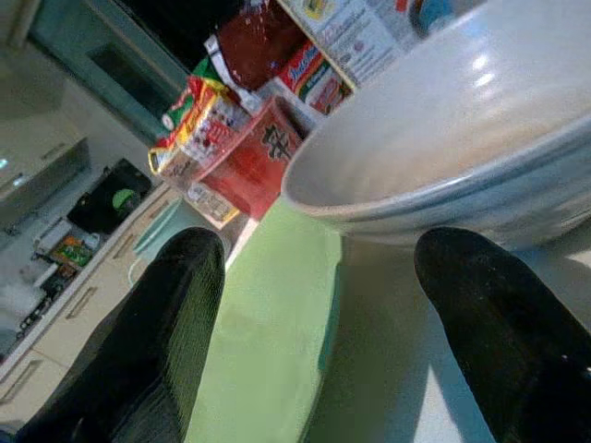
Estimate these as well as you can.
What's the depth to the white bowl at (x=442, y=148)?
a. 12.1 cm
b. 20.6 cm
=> b
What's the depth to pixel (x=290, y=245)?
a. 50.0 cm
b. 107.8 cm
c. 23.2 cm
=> c
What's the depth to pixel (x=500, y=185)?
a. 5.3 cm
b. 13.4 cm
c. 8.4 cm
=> c
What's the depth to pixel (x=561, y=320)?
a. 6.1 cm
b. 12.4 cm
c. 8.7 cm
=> a
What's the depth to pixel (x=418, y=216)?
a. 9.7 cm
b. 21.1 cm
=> a
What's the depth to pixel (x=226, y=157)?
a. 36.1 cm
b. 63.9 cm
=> a
